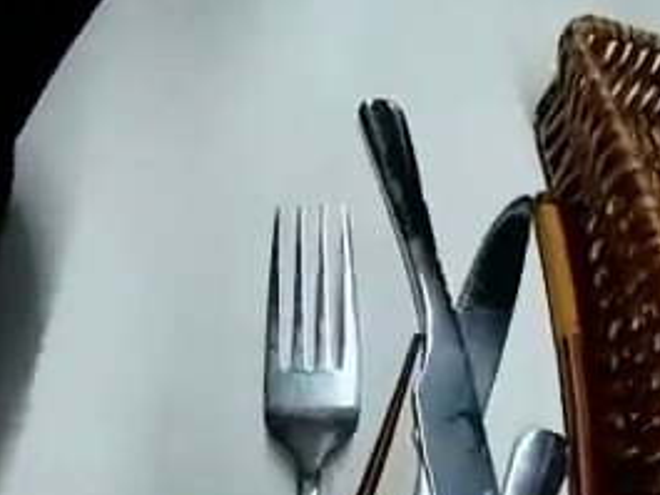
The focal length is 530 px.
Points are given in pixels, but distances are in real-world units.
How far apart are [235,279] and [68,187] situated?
85mm

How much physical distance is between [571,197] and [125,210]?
0.17 metres

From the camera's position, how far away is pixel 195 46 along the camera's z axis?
0.822ft

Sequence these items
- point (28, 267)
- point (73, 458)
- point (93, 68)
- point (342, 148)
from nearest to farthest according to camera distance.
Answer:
point (73, 458)
point (28, 267)
point (342, 148)
point (93, 68)

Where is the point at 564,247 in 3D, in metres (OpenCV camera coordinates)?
(0.085, -0.002, 0.180)

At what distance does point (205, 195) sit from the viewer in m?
0.19

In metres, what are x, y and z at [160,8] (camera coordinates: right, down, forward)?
(-0.095, -0.142, 0.276)

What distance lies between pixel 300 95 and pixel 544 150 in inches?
4.25

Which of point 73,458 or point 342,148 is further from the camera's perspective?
point 342,148

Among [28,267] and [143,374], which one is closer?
[143,374]

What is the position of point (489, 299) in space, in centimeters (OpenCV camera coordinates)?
(5.4, 1.7, 17.2)

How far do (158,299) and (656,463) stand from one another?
0.16m

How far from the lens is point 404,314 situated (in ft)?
0.55

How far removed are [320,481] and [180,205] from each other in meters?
0.11

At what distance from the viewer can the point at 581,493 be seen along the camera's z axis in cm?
13.3

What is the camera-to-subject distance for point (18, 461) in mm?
132

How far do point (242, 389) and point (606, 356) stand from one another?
0.368 ft

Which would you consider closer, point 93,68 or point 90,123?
point 90,123

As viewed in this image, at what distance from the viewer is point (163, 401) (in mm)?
147

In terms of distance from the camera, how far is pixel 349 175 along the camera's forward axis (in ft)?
0.66

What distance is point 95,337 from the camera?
0.16 m

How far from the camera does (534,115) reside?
230mm

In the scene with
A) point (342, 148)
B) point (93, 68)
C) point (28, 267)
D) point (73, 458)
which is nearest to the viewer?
point (73, 458)
